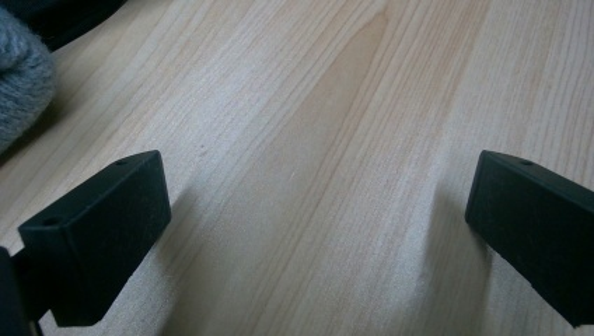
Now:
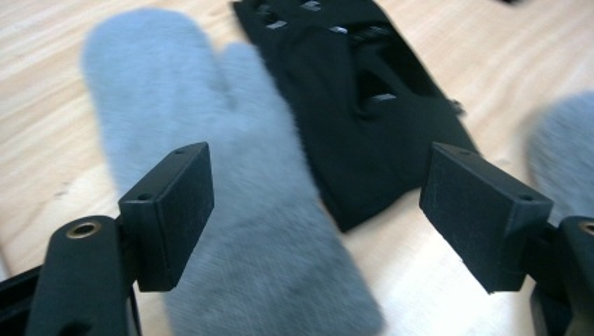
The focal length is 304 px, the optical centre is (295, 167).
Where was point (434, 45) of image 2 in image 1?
out of view
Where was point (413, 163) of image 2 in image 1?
out of view
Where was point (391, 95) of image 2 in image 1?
out of view
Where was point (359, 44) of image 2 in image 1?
out of view
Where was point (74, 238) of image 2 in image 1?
on the gripper
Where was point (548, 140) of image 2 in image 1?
out of view
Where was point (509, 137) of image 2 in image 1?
out of view
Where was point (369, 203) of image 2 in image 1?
out of view
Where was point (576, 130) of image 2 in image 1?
out of view
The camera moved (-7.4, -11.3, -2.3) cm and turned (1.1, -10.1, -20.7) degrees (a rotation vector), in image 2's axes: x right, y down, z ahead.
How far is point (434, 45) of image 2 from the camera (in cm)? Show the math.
Same point in image 1: out of view, so can't triangulate
Estimated depth ~ 21.7 cm
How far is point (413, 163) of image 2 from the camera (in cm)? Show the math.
Same point in image 1: out of view, so can't triangulate
Estimated depth ~ 16.2 cm
